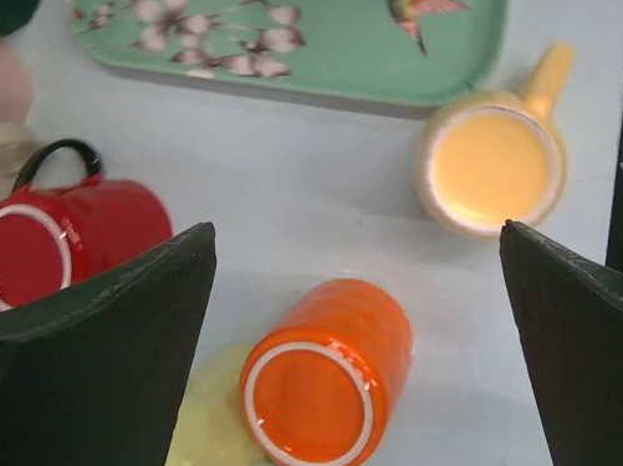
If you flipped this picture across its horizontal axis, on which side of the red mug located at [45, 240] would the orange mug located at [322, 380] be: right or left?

right

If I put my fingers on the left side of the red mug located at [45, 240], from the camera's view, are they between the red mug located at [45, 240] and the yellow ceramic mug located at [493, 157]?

no

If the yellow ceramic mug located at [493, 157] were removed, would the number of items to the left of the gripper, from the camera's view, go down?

no

